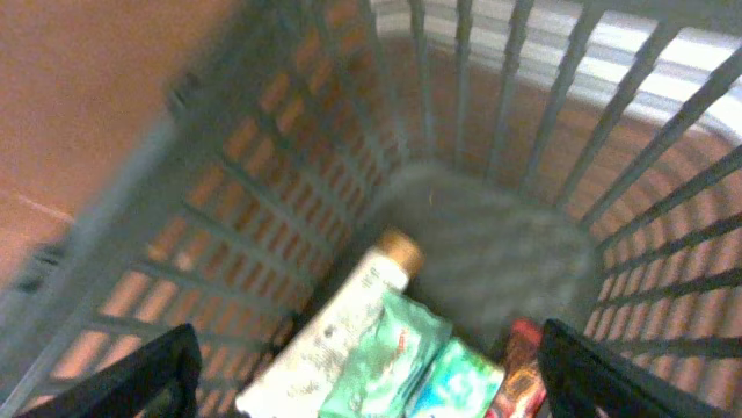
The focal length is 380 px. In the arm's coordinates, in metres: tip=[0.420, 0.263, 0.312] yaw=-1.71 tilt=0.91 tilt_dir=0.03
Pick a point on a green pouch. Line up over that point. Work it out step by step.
Green pouch: pixel (402, 341)
Going straight down, the gripper lands at: (432, 372)
Error right in the picture ≈ -0.023 m
Error up in the picture ≈ 0.024 m
Picture right, in the arm's axes = (cos(yaw), sin(yaw)) = (cos(-1.71), sin(-1.71)) = (-0.139, -0.990)
Picture up, in the arm's axes = (-sin(yaw), cos(yaw)) = (0.990, -0.139)
Move = error right · picture right + error up · picture up = -0.023 · (-0.139, -0.990) + 0.024 · (0.990, -0.139) = (0.027, 0.019) m
Goal = tip + move = (0.420, 0.263) + (0.027, 0.019) = (0.447, 0.282) m
Length of the move = √(0.027² + 0.019²) = 0.033 m
Lined up before moving (within 0.02 m)? 0.033 ≥ 0.02, so no
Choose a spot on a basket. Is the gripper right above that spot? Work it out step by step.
Basket: pixel (508, 175)
Going straight down, the gripper lands at: (432, 372)
Error right in the picture ≈ 0.083 m
Error up in the picture ≈ 0.173 m
Picture right, in the arm's axes = (cos(yaw), sin(yaw)) = (cos(-1.71), sin(-1.71)) = (-0.139, -0.990)
Picture up, in the arm's axes = (-sin(yaw), cos(yaw)) = (0.990, -0.139)
Move = error right · picture right + error up · picture up = 0.083 · (-0.139, -0.990) + 0.173 · (0.990, -0.139) = (0.160, -0.106) m
Goal = tip + move = (0.420, 0.263) + (0.160, -0.106) = (0.580, 0.157) m
Length of the move = √(0.160² + (-0.106)²) = 0.192 m
Lined up (within 0.02 m)? 0.192 ≥ 0.02, so no
